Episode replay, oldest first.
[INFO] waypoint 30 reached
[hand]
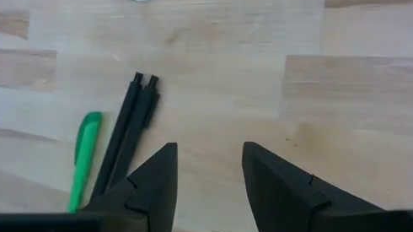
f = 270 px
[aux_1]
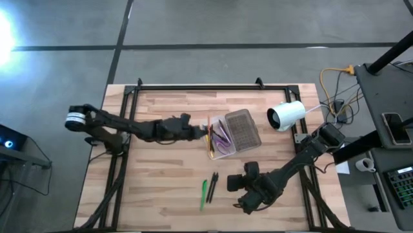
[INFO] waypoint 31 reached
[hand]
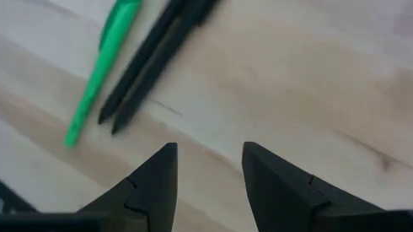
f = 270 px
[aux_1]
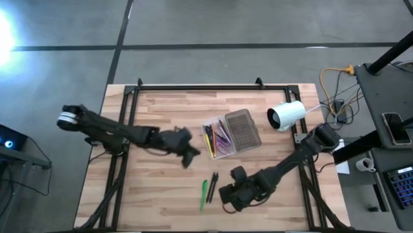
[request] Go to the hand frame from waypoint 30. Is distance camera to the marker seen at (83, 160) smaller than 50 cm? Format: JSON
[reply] {"answer": true}
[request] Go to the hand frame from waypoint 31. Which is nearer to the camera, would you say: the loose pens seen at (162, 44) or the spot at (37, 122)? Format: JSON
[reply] {"answer": "loose pens seen at (162, 44)"}
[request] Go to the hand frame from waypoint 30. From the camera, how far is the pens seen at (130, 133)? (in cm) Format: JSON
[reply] {"answer_cm": 22.5}
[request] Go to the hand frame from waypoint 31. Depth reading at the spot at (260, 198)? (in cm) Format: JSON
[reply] {"answer_cm": 9.0}
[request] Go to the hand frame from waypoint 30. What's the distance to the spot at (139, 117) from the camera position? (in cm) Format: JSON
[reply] {"answer_cm": 22.3}
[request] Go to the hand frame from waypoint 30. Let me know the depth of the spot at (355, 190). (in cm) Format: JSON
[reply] {"answer_cm": 17.1}
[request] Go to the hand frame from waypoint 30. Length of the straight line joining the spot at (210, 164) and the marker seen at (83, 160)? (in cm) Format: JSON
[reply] {"answer_cm": 11.4}
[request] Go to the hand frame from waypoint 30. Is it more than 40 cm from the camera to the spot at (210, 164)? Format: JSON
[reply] {"answer": false}
